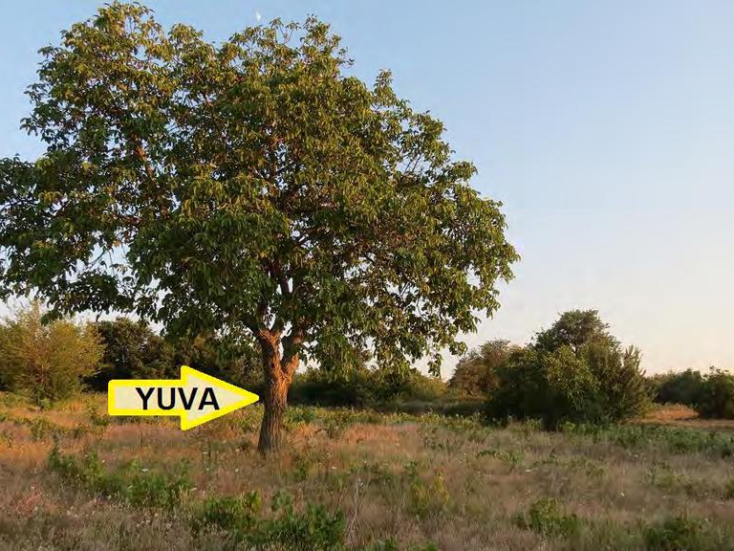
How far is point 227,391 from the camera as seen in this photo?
42.5ft

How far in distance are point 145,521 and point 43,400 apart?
102ft

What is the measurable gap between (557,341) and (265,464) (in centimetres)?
4307

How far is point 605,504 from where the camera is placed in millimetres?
11123

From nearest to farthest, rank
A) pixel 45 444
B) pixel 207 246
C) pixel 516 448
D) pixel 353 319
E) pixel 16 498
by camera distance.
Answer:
pixel 16 498, pixel 207 246, pixel 353 319, pixel 45 444, pixel 516 448

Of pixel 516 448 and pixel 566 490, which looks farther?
pixel 516 448

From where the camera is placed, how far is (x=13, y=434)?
18.7m

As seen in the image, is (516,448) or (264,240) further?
(516,448)

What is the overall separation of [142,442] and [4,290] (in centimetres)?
593

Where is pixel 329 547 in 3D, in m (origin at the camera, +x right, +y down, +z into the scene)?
(-0.43, 3.13, 7.16)

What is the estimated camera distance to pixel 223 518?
27.3 feet

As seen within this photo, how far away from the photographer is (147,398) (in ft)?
39.0

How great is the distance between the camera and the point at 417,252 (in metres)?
13.5

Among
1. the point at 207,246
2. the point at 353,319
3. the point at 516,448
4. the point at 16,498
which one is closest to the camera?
the point at 16,498

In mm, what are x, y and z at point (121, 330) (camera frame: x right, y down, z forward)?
(-26856, 6024, 69036)

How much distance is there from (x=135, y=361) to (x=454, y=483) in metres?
62.4

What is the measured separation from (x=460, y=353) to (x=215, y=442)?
299 inches

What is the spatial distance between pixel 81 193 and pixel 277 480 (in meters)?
7.31

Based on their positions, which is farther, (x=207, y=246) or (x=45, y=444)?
(x=45, y=444)

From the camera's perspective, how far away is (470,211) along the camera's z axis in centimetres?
1515

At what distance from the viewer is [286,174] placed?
15.0 m

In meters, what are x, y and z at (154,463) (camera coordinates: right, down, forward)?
(-4.74, 4.19, 14.03)

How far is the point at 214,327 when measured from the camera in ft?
46.5
